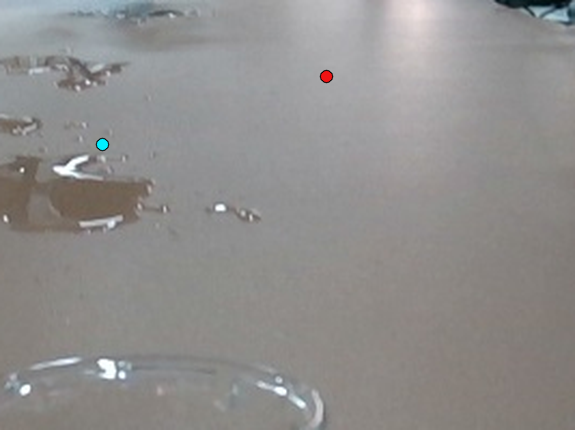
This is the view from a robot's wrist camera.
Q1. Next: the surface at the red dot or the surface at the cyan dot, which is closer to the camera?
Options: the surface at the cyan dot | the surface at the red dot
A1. the surface at the cyan dot

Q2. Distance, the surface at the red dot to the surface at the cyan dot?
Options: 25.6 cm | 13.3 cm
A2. 25.6 cm

